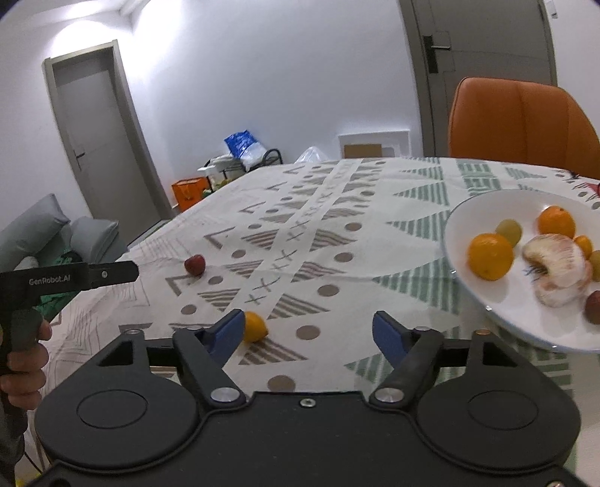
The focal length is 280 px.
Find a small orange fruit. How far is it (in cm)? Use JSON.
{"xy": [254, 327], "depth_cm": 19.7}
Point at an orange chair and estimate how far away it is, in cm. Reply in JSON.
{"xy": [521, 120], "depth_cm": 51.8}
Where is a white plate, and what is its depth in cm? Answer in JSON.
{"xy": [473, 214], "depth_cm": 22.7}
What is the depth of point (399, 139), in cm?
153.8
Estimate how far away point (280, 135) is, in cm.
188.8
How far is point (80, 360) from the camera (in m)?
0.21
